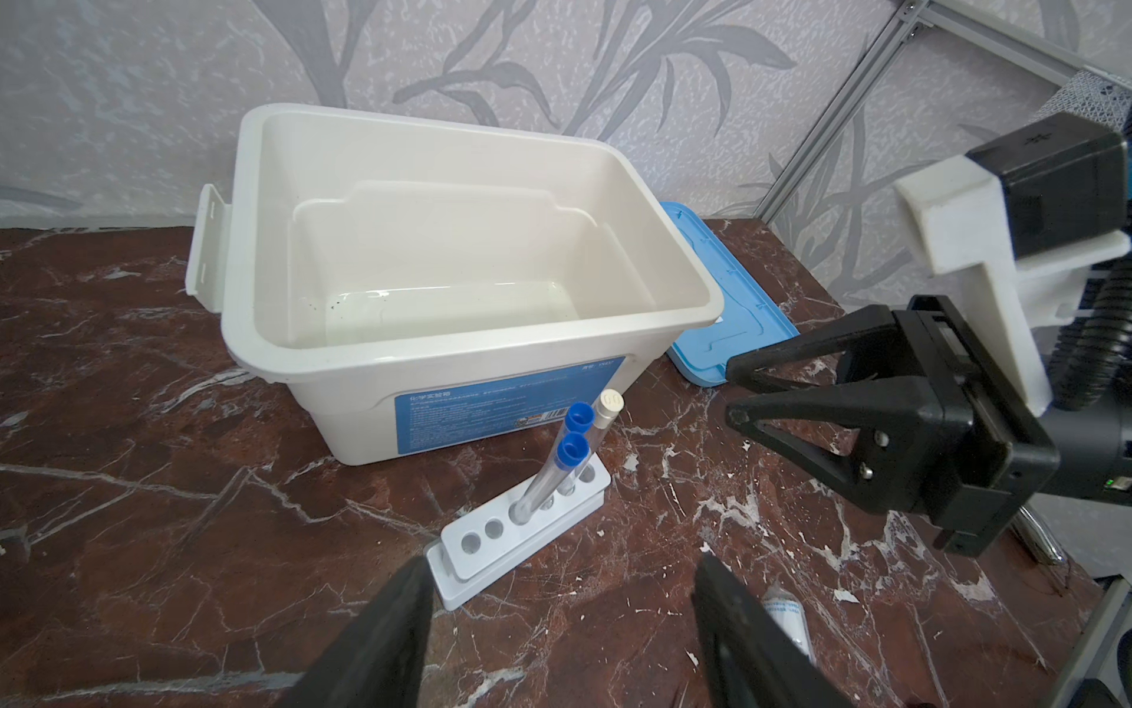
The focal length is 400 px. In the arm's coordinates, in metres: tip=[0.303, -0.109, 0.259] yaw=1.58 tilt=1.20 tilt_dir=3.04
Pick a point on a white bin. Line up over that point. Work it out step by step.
White bin: pixel (446, 274)
Spot straight below the gripper: (461, 677)
Gap right in the picture ≈ -0.076 m
Gap up in the picture ≈ 0.342 m
Picture right, in the arm's axes = (cos(yaw), sin(yaw)) = (cos(1.58), sin(1.58)) = (-0.009, 1.000)
Picture up, in the arm's axes = (-sin(yaw), cos(yaw)) = (-1.000, -0.009)
Move = gap right · picture right + gap up · picture up = -0.076 · (-0.009, 1.000) + 0.342 · (-1.000, -0.009) = (-0.341, -0.079) m
New position = tip + move = (0.303, -0.109) + (-0.341, -0.079) = (-0.038, -0.188) m
Length of the move = √((-0.341)² + (-0.079)²) = 0.350 m
Lined up already (within 0.02 m)? 0.350 ≥ 0.02, so no
